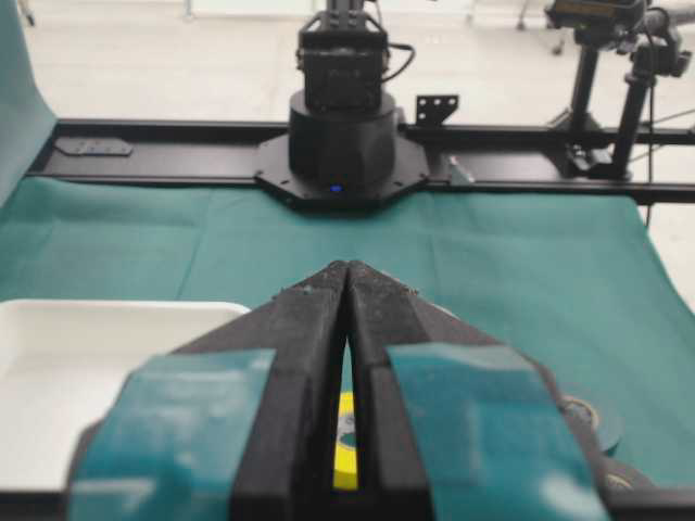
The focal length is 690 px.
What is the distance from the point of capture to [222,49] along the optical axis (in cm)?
362.9

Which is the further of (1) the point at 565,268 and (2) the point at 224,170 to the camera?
(2) the point at 224,170

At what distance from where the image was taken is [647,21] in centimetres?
74.2

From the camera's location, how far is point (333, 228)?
0.749m

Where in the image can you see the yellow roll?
[345, 435]

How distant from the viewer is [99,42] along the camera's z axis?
145.02 inches

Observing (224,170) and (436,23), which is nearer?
(224,170)

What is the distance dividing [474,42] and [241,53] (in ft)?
4.042

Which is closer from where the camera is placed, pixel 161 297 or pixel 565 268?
pixel 161 297

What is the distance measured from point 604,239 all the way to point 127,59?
317.4 cm

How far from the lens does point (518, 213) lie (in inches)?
30.85

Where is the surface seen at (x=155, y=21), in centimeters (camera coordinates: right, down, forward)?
(-106.7, -138.7, 407.5)

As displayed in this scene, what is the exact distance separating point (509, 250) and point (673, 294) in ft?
0.526

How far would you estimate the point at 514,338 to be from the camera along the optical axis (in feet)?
0.473

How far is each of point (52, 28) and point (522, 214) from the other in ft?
12.508

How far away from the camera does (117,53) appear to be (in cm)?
353.9

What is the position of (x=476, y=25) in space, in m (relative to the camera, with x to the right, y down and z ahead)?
(0.803, -1.322, 3.961)

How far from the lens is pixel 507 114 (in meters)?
2.825
